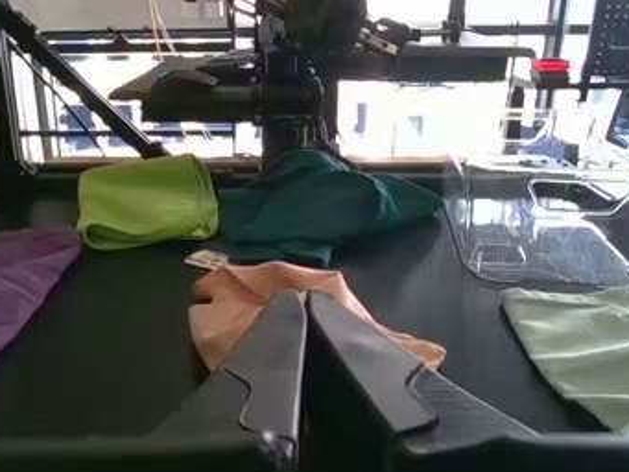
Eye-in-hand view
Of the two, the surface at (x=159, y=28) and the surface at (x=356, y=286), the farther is the surface at (x=159, y=28).
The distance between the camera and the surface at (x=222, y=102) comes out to 42.0 inches.
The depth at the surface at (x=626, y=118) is 96.3 inches.
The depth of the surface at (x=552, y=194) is 21.1 inches.
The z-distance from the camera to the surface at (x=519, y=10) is 122.3 inches.
